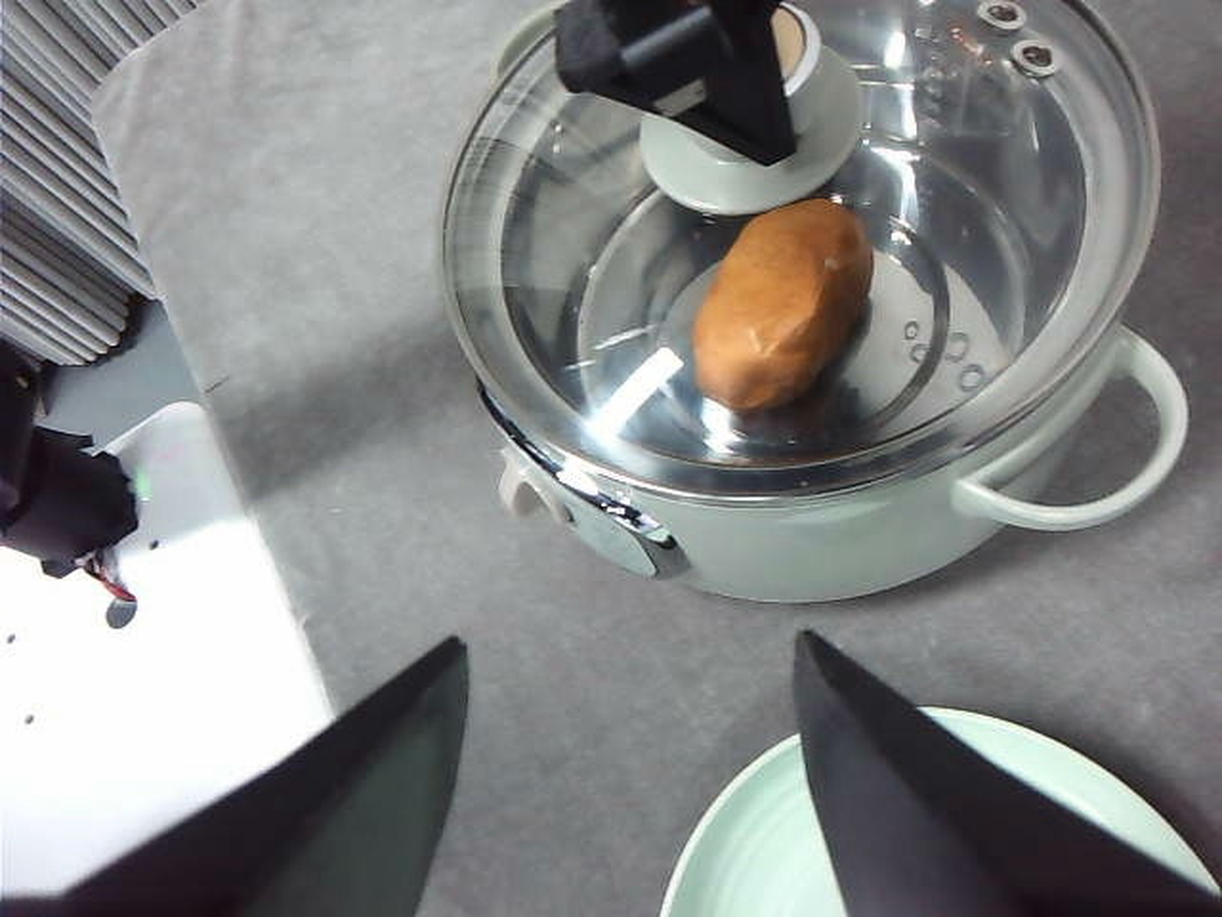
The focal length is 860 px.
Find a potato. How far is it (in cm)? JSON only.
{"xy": [783, 306], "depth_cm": 32.1}
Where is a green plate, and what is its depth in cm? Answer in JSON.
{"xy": [753, 858], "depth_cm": 33.7}
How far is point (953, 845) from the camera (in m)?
0.075
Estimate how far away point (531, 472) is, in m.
0.315
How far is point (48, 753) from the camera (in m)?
0.441
